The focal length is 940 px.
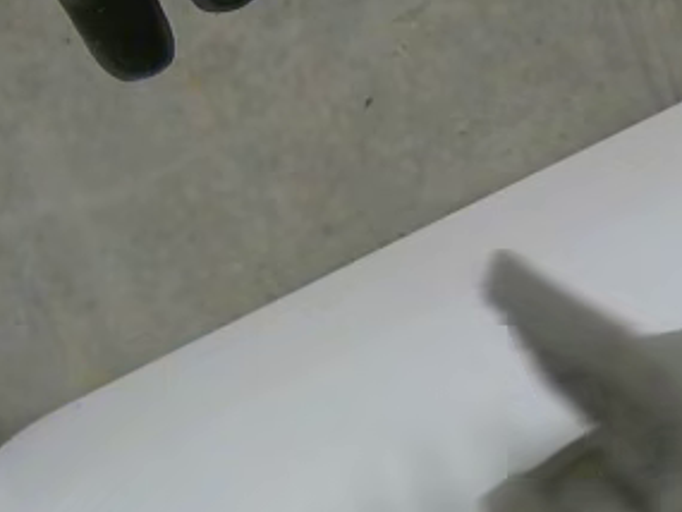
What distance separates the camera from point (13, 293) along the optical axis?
2.307 ft

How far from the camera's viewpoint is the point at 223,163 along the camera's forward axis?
0.69 metres

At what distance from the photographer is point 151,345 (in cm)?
71.8

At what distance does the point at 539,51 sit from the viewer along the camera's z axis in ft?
2.23

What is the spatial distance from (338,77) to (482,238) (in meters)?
0.15

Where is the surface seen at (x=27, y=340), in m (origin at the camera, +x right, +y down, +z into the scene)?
(-0.218, 0.061, 0.712)

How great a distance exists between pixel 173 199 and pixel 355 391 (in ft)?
0.83

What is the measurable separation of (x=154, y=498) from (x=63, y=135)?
0.952ft

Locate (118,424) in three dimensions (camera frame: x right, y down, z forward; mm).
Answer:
(-138, 107, 623)

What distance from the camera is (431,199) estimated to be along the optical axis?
0.70m

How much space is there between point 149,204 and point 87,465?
0.19 meters

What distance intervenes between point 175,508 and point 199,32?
0.33 m

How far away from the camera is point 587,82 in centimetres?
68.7

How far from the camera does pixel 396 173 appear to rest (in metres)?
0.70

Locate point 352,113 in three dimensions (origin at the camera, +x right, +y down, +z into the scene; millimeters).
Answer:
(11, -101, 684)

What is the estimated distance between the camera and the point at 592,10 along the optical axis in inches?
26.50

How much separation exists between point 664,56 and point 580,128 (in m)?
0.08

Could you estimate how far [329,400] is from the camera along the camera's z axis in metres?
0.50
